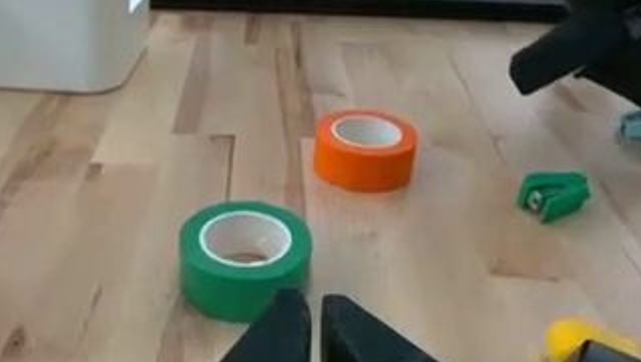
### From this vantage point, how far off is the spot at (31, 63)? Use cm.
46.1 cm.

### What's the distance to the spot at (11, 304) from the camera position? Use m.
0.277 m from the camera.

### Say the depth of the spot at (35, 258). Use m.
Roughly 0.307 m.

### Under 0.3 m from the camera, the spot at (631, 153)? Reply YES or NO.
NO

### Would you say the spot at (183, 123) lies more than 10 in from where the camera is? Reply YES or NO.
YES

